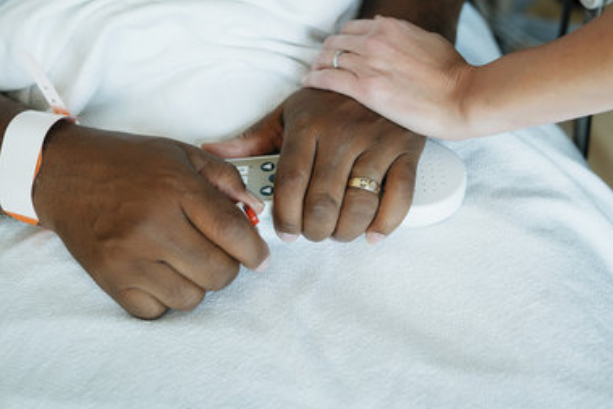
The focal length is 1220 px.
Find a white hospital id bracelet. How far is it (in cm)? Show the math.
Position in the image: (21, 162)
Endpoints: (10, 215), (33, 110)
Size in the image = sqrt((33 - 10)^2 + (215 - 110)^2) = 107 px
True size ≈ 8.0 cm
Distance from the camera = focal length * true size / size in the image = 1220 * 8.0 / 107 = 91.2 cm
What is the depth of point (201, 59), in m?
0.978
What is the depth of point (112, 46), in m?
0.952
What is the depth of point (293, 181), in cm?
90.6
